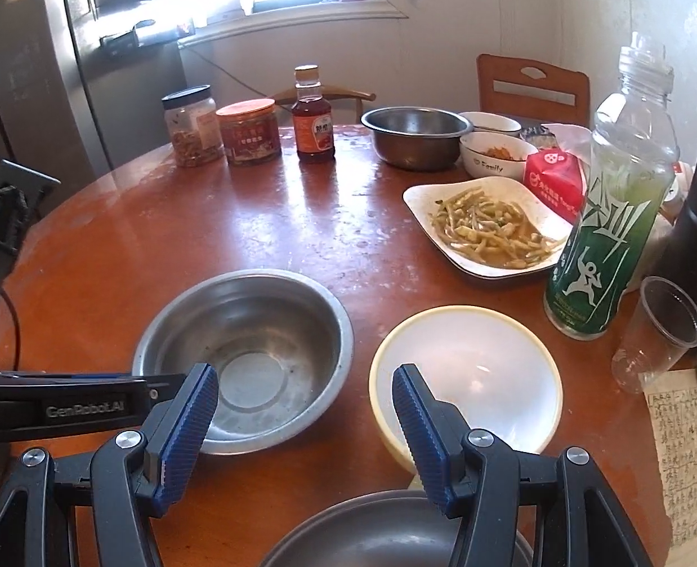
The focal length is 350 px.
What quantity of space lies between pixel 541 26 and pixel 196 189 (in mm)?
1362

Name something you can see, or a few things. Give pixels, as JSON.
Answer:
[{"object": "fridge", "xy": [17, 52]}]

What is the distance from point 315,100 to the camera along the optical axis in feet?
1.507

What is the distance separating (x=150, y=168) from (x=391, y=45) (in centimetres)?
99.1

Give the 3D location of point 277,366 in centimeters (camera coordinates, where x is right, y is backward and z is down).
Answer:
(-5.1, -24.3, 6.1)

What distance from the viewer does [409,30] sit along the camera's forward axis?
1.015 metres

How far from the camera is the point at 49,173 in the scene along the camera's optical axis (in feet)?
2.627

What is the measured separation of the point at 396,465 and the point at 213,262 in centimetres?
26.4

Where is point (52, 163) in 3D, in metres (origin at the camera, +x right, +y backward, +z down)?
(-0.954, -0.772, -0.395)

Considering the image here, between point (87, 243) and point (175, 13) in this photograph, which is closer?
point (87, 243)

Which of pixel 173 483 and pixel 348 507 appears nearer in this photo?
pixel 173 483

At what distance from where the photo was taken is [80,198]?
0.521 meters

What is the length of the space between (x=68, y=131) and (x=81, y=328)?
0.842 m

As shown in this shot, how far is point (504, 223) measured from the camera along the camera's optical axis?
34.0 cm

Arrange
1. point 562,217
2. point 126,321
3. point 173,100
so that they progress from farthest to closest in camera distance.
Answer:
point 173,100, point 562,217, point 126,321

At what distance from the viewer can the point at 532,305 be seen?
0.901ft

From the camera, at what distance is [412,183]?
0.450 meters

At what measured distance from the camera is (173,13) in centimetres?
83.4
